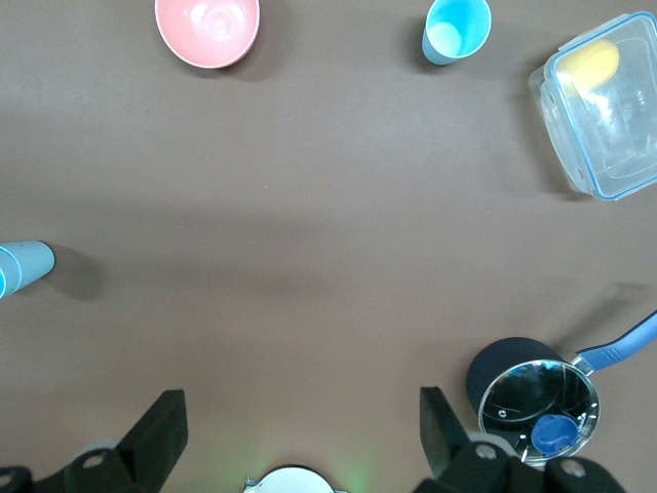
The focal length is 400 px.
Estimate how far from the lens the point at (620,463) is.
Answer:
67.1 cm
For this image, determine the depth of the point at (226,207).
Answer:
60.5 cm
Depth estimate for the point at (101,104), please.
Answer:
57.9 cm
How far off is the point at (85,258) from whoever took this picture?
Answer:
63.3 cm
